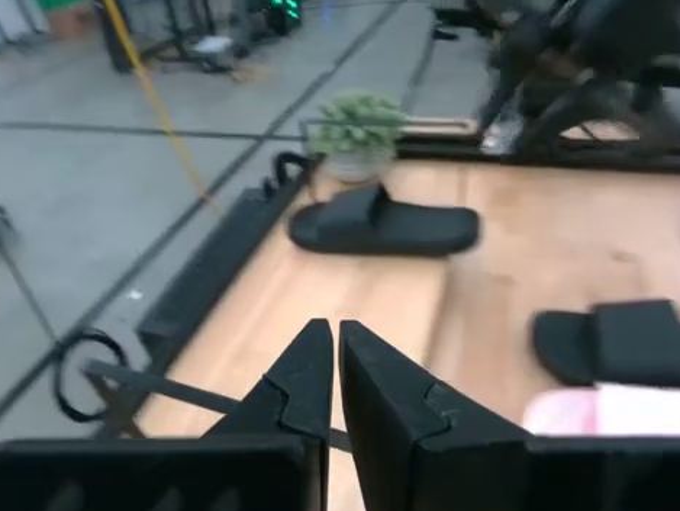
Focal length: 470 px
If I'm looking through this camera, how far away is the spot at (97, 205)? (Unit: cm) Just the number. 248.9
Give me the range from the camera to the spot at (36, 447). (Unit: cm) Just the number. 3.2
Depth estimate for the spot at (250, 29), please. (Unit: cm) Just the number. 441.0
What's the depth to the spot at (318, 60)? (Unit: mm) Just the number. 3981
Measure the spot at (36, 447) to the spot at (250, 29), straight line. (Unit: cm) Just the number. 495.2
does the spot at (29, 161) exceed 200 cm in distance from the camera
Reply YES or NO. YES
